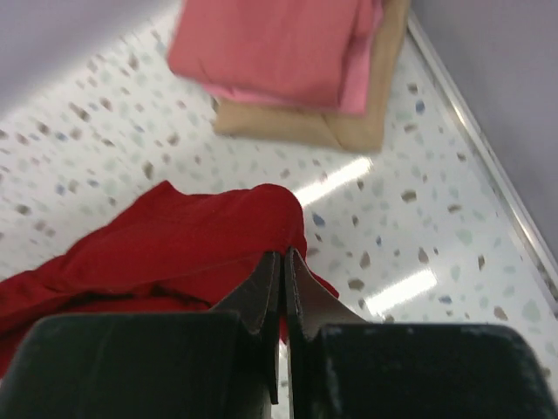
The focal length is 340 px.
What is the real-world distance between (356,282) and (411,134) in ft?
0.684

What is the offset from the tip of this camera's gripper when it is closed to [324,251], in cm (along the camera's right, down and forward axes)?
(5.4, 3.2, 31.5)

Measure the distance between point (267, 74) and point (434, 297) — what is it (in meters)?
0.347

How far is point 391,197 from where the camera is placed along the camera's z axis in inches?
17.86

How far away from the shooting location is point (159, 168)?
0.499m

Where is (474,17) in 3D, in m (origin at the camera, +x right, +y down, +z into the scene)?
(0.214, -0.223, 0.384)

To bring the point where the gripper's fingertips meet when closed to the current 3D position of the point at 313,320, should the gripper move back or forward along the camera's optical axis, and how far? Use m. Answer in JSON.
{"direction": "back", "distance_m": 0.076}

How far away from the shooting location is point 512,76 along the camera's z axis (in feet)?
1.220

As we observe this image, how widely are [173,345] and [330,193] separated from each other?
440mm

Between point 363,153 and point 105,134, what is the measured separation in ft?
1.246

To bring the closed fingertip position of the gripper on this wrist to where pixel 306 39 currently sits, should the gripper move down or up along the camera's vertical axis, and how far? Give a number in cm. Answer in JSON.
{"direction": "up", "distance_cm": 21.0}

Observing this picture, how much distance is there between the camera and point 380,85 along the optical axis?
0.417 meters

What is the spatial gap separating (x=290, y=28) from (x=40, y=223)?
0.467 m

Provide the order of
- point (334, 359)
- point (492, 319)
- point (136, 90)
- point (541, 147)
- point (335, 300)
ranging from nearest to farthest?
point (334, 359)
point (335, 300)
point (541, 147)
point (492, 319)
point (136, 90)

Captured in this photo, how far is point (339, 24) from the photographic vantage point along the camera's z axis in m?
0.362

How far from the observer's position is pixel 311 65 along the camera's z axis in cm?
36.9

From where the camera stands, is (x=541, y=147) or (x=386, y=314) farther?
(x=386, y=314)

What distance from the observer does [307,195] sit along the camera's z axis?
0.469 metres

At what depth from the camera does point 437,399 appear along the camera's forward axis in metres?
0.029

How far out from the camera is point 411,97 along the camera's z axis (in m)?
0.452

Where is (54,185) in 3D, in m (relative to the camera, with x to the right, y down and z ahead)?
(-0.357, -0.045, 0.523)

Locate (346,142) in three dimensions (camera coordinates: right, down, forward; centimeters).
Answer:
(7.7, -9.2, 43.8)

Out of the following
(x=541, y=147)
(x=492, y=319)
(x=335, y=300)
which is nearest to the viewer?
(x=335, y=300)

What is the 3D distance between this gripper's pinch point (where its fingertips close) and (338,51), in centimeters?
28.8

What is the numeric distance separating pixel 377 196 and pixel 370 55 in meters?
0.174

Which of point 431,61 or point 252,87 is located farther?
point 431,61

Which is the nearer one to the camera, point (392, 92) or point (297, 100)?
point (297, 100)
